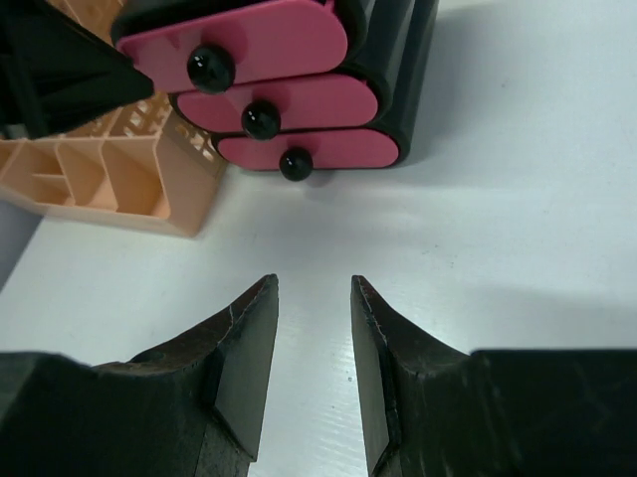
Q: In three-dimensional space, how far apart are point (461,301) and point (243,87)? Tell me briefly.
A: Around 8.7 in.
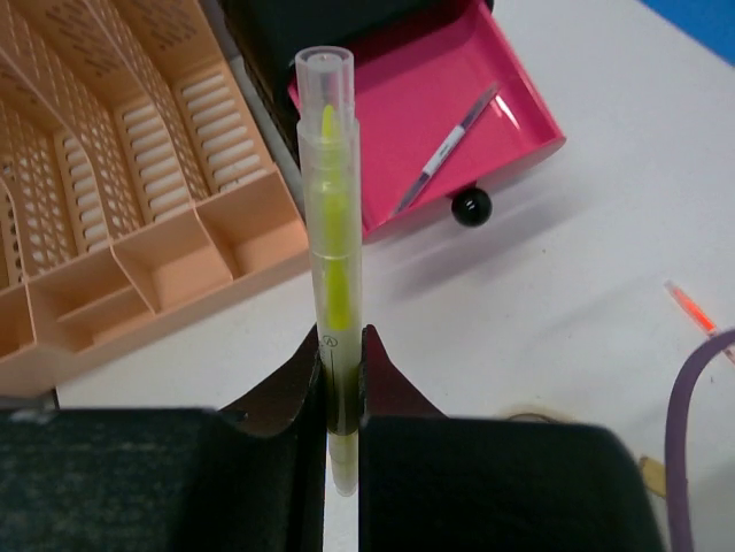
Q: In three-dimensional space, how far apart are point (248,64) and point (238,167)? Tell me briefly.
A: Around 5.9 in.
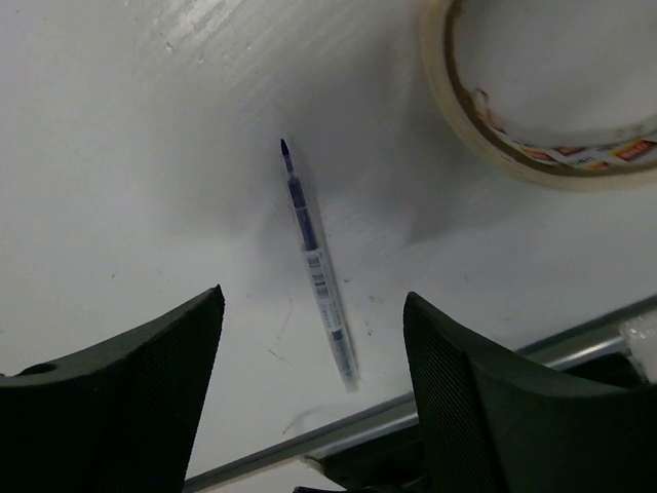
Q: In three-dimensional space, how far apart are point (435,181) and point (450,341)? Tell me briefly.
A: Around 2.9 in.
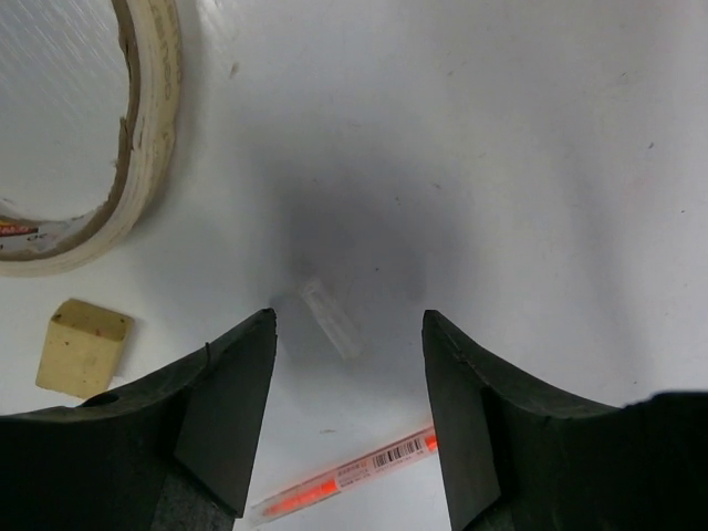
Q: In three-dimensional space, how far apart are point (545,282) and point (169,199)? Tell me briefly.
A: Around 5.0 in.
